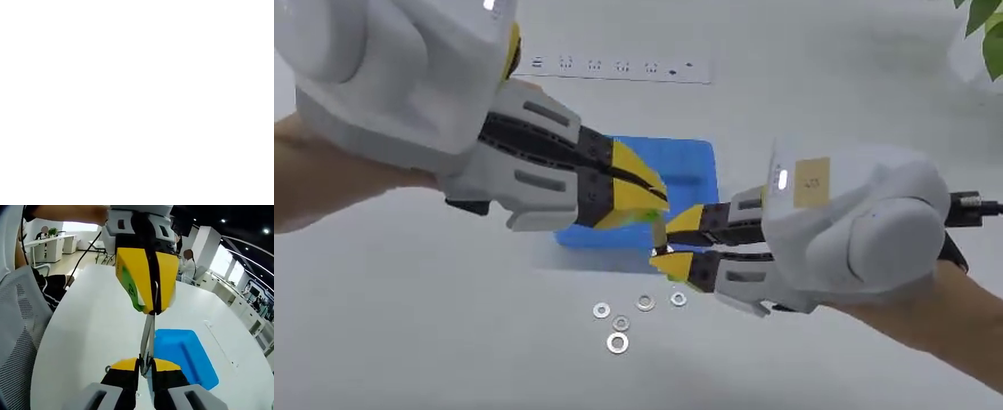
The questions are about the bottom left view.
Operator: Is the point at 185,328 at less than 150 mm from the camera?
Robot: No.
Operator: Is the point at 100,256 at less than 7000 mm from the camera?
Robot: Yes.
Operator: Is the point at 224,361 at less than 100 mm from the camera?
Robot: No.
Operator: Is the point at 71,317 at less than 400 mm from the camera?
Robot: Yes.
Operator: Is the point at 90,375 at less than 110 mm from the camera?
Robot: No.
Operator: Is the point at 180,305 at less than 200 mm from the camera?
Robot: No.
